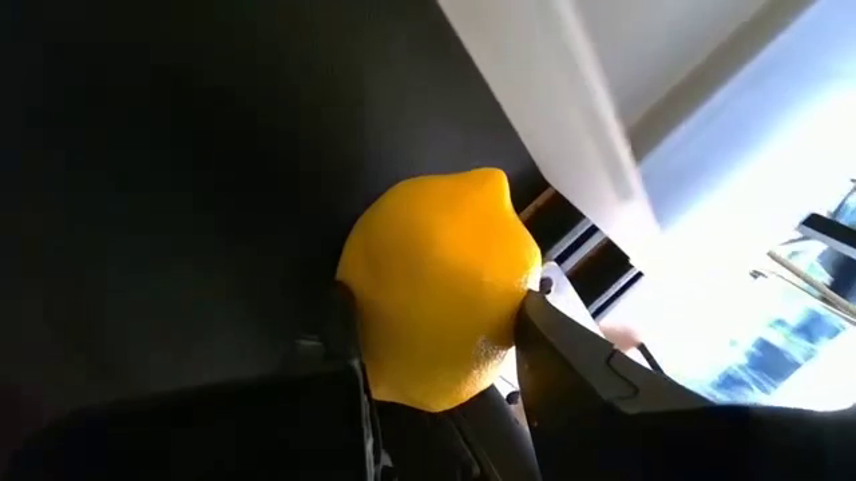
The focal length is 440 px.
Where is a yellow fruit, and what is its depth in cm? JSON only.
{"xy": [442, 255], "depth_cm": 9.4}
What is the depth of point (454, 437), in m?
0.157
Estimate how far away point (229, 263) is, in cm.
12.8
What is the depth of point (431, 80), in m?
0.125
